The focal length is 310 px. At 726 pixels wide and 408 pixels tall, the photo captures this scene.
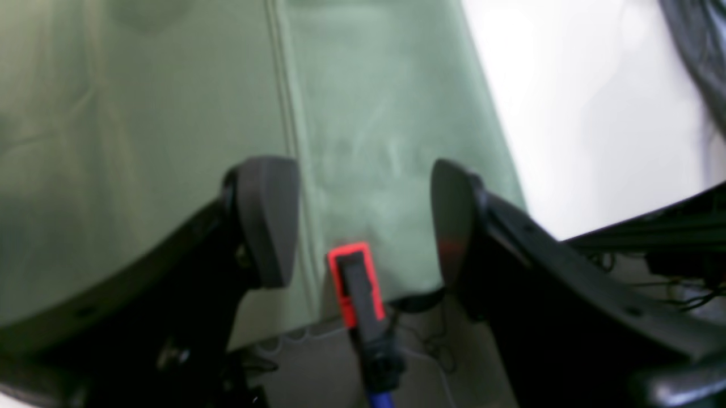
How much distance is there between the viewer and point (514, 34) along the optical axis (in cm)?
27.9

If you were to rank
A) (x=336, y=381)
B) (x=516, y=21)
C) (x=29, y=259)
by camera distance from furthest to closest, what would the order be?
1. (x=336, y=381)
2. (x=516, y=21)
3. (x=29, y=259)

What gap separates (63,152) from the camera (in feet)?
0.73

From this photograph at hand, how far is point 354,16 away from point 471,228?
0.25 m

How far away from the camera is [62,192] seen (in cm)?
21.8

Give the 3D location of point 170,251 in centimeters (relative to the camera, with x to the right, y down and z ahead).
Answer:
(-4.3, 1.1, 6.9)

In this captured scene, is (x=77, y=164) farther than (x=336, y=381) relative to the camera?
No

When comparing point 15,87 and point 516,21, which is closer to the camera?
point 15,87

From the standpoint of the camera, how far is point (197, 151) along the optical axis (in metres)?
0.23

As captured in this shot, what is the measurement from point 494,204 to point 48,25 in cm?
35.0

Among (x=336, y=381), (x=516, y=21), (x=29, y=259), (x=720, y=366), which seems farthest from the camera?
(x=336, y=381)

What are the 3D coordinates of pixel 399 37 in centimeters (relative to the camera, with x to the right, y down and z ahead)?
(3.0, -14.1, 26.1)

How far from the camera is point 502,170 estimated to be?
0.25 meters

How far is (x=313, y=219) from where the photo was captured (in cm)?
22.8

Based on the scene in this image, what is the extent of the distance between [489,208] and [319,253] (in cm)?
16.2

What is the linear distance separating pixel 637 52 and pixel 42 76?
1.692 feet

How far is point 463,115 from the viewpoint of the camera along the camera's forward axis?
0.26 meters

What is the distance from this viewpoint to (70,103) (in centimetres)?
22.8

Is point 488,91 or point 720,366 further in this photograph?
point 488,91

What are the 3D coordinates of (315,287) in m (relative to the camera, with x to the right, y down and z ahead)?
(-0.034, 0.059, 0.220)

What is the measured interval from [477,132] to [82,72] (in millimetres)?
310

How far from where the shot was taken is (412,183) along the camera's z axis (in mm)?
242

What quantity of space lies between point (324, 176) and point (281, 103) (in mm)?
67
